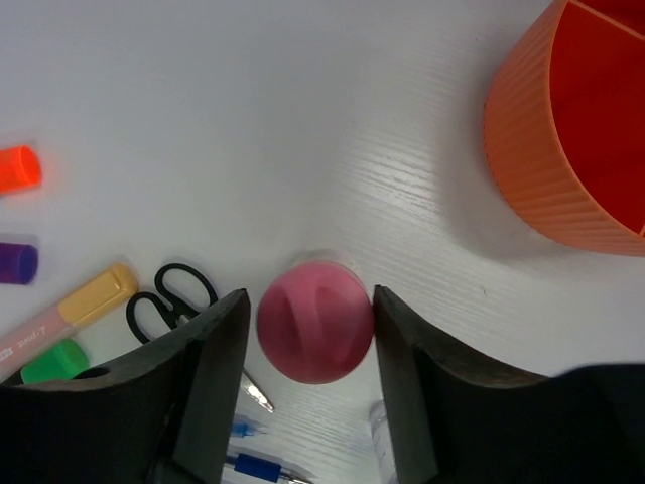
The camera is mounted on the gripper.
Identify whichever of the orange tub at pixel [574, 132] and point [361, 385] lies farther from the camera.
Of the orange tub at pixel [574, 132] and point [361, 385], the one with the larger depth is point [361, 385].
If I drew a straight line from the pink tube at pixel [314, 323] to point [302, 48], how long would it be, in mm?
The actual distance between the pink tube at pixel [314, 323] and point [302, 48] is close to 198 millimetres.
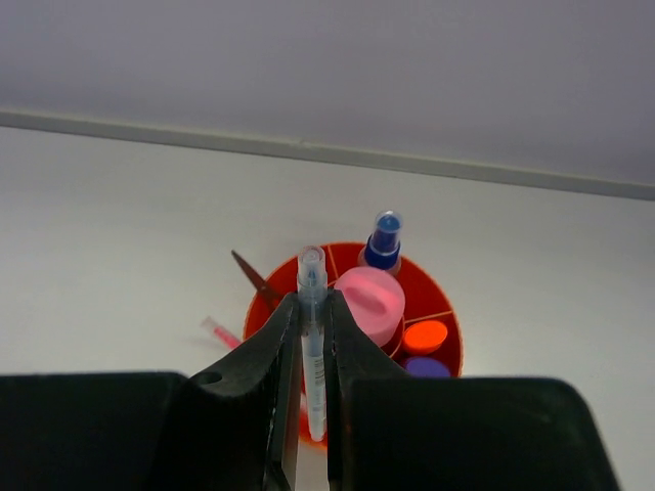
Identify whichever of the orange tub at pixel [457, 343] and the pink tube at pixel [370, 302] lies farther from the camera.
Of the orange tub at pixel [457, 343] and the pink tube at pixel [370, 302], the one with the larger depth is the orange tub.
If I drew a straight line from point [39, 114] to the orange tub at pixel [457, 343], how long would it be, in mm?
The actual distance between point [39, 114] and the orange tub at pixel [457, 343] is close to 594 millimetres.
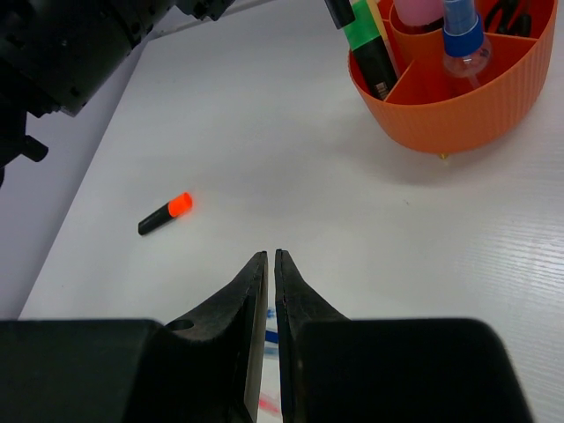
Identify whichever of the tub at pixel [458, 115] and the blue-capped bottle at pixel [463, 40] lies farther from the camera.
Of the tub at pixel [458, 115] and the blue-capped bottle at pixel [463, 40], the one with the larger depth is the tub.
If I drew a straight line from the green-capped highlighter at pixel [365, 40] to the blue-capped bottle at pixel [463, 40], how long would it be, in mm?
The actual distance between the green-capped highlighter at pixel [365, 40] and the blue-capped bottle at pixel [463, 40] is close to 87 millimetres.
